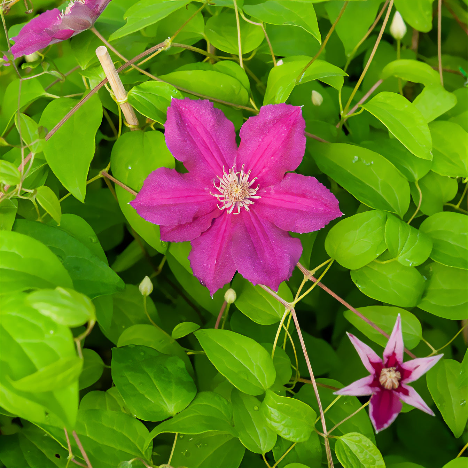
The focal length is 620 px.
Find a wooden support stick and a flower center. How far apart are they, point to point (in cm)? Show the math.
Wooden support stick: at (116, 86), depth ≈ 34.0 cm
Flower center: at (235, 190), depth ≈ 35.2 cm
Gap across the image ≈ 8.6 cm
Depth gap = 35.2 - 34.0 = 1.2 cm
Straight-line distance = √(gap across the image² + depth gap²) = √(8.6² + 1.2²) = 8.7 cm
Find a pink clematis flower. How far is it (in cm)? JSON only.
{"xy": [235, 192], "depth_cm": 35.2}
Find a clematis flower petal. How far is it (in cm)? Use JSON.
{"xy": [297, 204], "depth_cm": 34.6}
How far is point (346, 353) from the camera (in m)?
0.435
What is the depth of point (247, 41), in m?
0.390
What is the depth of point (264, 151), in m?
0.350
